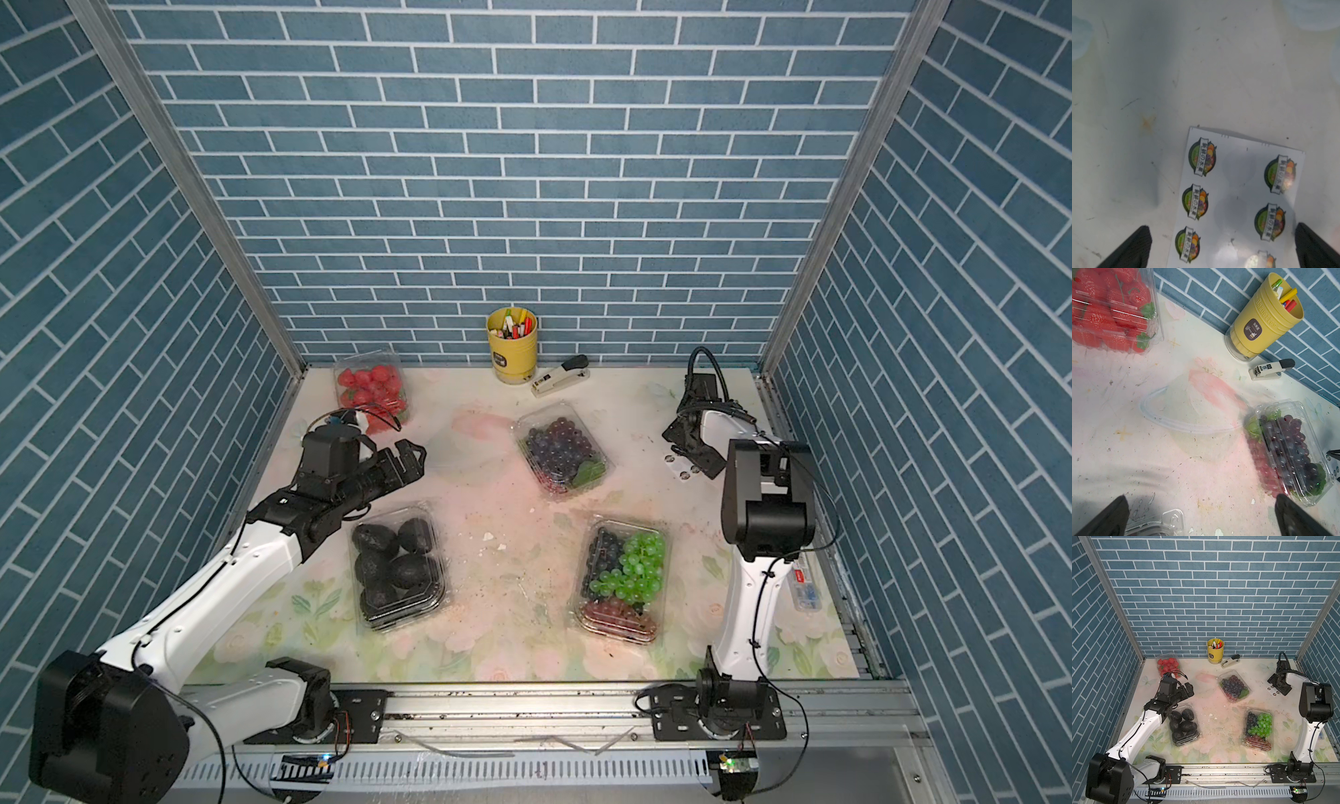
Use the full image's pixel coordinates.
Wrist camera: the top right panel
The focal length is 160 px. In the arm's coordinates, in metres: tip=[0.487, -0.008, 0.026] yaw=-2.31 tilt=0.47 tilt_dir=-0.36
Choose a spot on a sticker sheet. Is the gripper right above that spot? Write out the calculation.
Sticker sheet: pixel (1237, 189)
Spot straight below the gripper: (1222, 220)
Offset right in the picture ≈ 0.009 m
Offset up in the picture ≈ 0.019 m
Picture right, in the arm's axes = (cos(yaw), sin(yaw)) = (cos(-2.31), sin(-2.31)) = (-0.674, -0.739)
Picture up, in the arm's axes = (-sin(yaw), cos(yaw)) = (0.739, -0.674)
Move = offset right × picture right + offset up × picture up = 0.009 × (-0.674, -0.739) + 0.019 × (0.739, -0.674) = (0.008, -0.019) m
New position = tip + move = (0.487, -0.008) + (0.008, -0.019) = (0.495, -0.027) m
Distance to move = √(0.008² + (-0.019)²) = 0.021 m
Lined up (within 0.02 m)? 0.021 ≥ 0.02, so no
